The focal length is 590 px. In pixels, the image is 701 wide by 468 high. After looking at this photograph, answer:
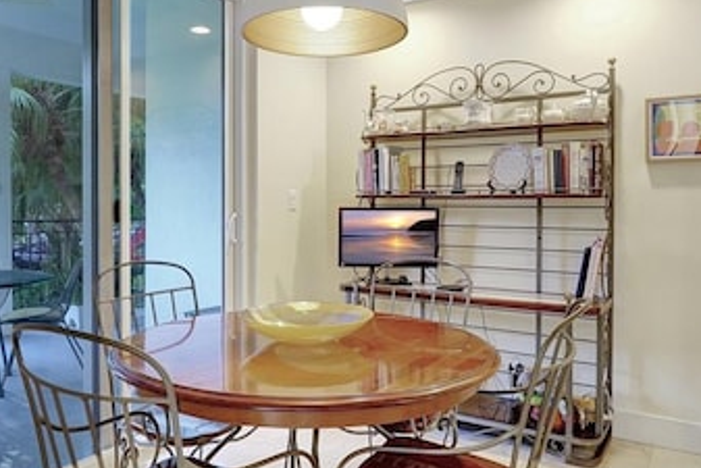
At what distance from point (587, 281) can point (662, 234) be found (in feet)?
1.63

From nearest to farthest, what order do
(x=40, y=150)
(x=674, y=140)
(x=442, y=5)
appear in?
(x=40, y=150) < (x=674, y=140) < (x=442, y=5)

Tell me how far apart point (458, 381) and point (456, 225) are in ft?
7.17

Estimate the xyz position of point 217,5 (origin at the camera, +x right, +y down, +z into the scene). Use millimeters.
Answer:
(-810, -1392, 3473)

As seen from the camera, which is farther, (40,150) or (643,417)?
(643,417)

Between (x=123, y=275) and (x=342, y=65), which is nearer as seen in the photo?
(x=123, y=275)

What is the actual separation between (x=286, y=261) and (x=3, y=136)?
185 cm

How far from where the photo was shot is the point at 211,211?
3.48 meters

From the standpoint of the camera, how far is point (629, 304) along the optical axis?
3139 millimetres

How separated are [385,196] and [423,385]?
7.17 feet

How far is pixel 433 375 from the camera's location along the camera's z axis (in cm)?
151

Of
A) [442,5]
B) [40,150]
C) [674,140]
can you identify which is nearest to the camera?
[40,150]

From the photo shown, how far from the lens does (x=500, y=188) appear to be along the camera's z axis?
3201 mm

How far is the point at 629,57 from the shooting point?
3.05 m

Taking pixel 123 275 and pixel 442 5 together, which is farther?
pixel 442 5

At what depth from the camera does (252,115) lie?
3.52 meters

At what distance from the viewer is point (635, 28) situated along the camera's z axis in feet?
9.93

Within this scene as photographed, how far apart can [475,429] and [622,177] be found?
1524 mm

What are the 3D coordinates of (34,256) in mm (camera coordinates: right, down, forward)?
(-1361, 93, 2496)

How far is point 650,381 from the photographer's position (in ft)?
10.2

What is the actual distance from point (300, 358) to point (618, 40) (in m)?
2.47

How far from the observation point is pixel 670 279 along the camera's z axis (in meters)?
3.03

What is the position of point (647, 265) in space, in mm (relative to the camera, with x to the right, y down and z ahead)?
(1507, 148, 3080)
